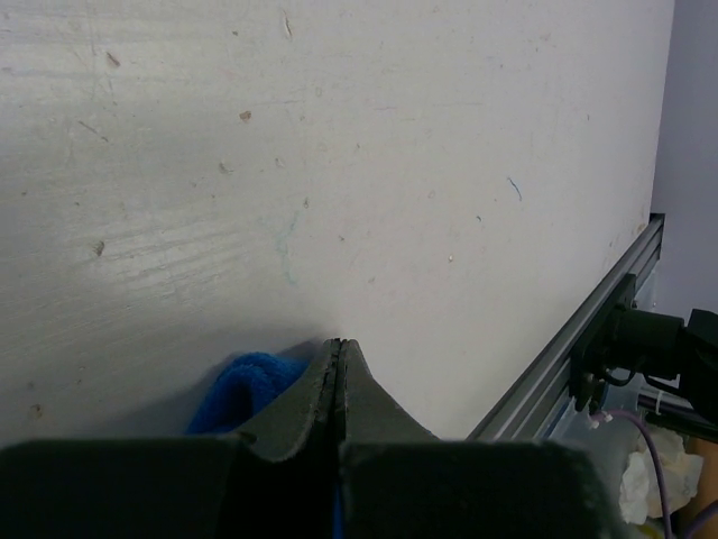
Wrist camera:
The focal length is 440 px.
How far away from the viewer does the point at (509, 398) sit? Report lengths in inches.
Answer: I'd say 11.7 in.
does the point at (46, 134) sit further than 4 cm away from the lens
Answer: yes
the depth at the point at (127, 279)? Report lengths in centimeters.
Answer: Somewhere near 10.0 cm.
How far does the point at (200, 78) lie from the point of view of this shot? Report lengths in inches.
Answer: About 4.2 in.
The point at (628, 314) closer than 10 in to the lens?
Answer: no
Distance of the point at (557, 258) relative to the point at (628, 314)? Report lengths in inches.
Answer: approx 7.0 in
